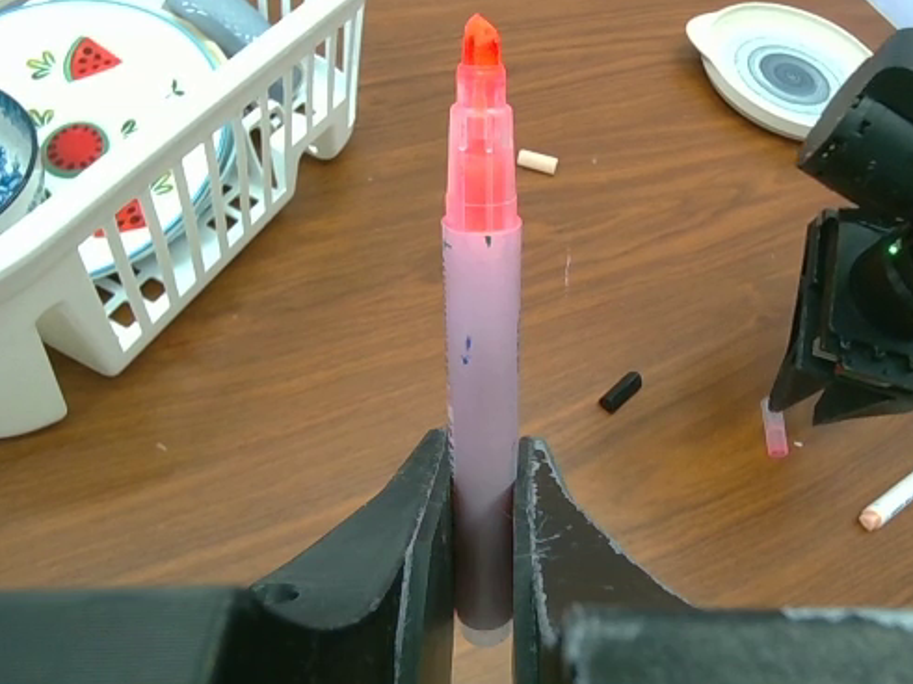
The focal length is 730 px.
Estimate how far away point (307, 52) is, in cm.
39.4
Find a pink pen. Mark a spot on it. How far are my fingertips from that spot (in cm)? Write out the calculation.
Where the fingertips would meet: pixel (488, 451), depth ≈ 14.8 cm
Pink pen: pixel (482, 251), depth ≈ 9.7 cm
Forward = object depth - fingertip depth = 9.7 - 14.8 = -5.1 cm
Right of the fingertips ≈ 0.2 cm
Down from the fingertips ≈ -3.5 cm
Total distance = √(forward² + right² + down²) = √((-5.1)² + 0.2² + (-3.5)²) = 6.2 cm
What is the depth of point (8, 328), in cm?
30.3
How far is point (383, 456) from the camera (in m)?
0.416
